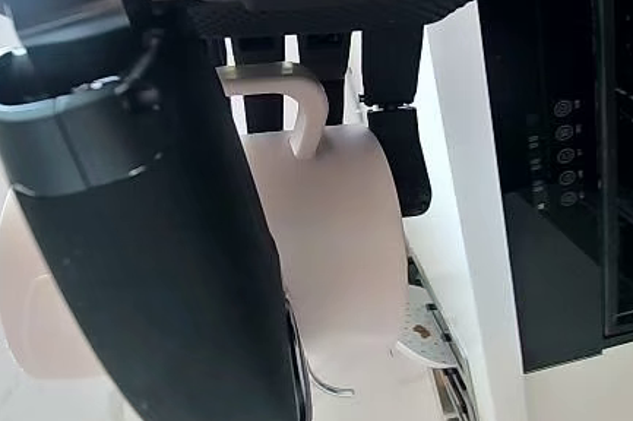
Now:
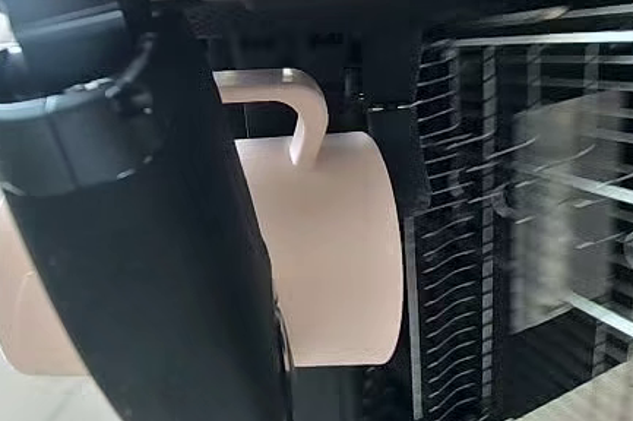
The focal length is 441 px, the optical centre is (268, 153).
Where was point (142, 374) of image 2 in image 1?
on the gripper
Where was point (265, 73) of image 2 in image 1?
moved
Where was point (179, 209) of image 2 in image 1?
on the gripper
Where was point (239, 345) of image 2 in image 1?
on the gripper
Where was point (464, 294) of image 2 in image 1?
out of view
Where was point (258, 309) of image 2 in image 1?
on the gripper
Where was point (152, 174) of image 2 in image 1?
on the gripper
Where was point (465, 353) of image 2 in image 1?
out of view
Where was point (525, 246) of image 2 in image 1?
out of view
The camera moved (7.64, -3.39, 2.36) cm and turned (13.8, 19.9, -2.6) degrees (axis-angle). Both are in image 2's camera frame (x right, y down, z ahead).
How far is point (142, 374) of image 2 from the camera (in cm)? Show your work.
Match in image 1: it moves with the camera, so can't triangulate
Depth by eye ≈ 7.4 cm
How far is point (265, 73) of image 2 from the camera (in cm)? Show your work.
Match in image 1: it moved, so can't triangulate
Depth by eye ≈ 12.4 cm
